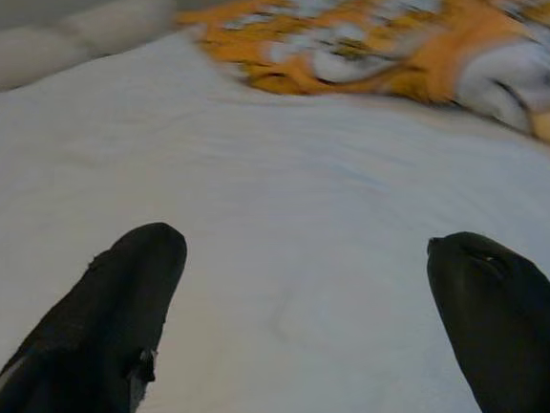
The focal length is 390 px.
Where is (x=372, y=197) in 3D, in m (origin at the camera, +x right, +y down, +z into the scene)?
(0.097, -0.008, 0.388)

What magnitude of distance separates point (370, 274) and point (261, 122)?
0.29 m

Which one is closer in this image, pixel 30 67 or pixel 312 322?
pixel 312 322

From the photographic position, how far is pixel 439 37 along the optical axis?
0.48 metres

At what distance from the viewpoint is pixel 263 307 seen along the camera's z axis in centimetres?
31.3

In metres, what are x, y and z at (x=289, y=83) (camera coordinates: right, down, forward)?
(0.022, -0.188, 0.606)

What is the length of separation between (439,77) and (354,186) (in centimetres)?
19.1

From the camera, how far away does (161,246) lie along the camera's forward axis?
0.09 metres

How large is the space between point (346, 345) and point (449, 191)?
19.0cm

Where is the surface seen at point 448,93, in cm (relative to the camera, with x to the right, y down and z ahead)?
(20.8, -13.6, 47.3)

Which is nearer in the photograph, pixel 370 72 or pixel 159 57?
pixel 370 72

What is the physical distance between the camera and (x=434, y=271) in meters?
0.10

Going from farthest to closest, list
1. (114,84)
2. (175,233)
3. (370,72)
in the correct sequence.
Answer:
(114,84) → (370,72) → (175,233)

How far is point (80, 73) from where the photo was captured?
2.764 ft

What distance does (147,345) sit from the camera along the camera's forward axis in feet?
0.25

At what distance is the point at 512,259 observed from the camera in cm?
7.8

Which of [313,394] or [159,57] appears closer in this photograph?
[313,394]

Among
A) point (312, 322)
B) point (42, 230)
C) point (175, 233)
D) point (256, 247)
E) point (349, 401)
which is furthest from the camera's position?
point (42, 230)

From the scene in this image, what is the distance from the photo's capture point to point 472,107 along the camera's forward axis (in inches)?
18.35

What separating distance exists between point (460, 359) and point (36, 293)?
15.34 inches

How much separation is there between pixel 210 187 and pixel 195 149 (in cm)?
9.3

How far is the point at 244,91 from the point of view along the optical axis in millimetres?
624

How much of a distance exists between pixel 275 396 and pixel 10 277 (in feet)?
0.98
